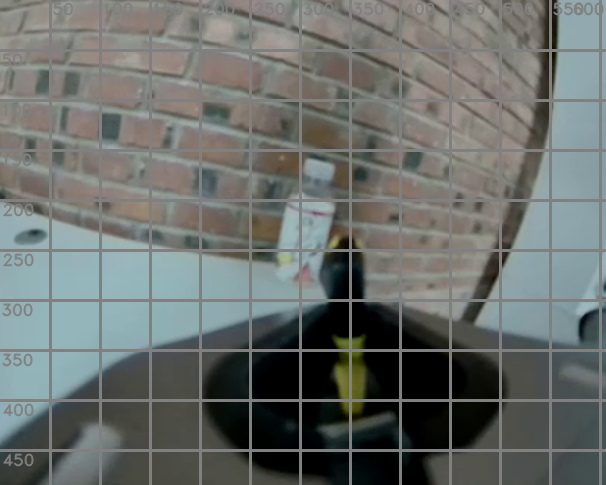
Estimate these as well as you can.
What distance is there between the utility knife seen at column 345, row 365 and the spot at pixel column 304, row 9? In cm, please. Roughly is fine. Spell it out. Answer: Forty-three centimetres.
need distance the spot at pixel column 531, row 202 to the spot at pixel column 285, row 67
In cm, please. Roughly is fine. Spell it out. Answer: Sixty-eight centimetres.
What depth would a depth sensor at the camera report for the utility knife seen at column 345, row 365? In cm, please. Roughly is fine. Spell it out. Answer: Eleven centimetres.
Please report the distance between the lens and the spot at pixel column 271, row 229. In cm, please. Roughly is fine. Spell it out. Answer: Thirty-nine centimetres.
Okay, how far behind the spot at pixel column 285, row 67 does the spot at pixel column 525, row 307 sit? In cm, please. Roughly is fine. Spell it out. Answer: Fifteen centimetres.
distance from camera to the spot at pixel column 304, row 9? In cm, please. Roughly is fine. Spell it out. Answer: Twenty-three centimetres.
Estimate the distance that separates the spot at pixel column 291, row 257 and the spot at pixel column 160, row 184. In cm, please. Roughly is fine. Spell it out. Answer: Twenty-four centimetres.
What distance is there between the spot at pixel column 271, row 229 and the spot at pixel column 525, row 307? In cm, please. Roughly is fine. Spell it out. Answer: Sixty-six centimetres.
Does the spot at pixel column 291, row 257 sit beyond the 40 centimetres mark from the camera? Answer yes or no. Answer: No.
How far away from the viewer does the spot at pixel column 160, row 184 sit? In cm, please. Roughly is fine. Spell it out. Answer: Thirty-three centimetres.
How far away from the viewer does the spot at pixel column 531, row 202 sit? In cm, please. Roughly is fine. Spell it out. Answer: Forty centimetres.
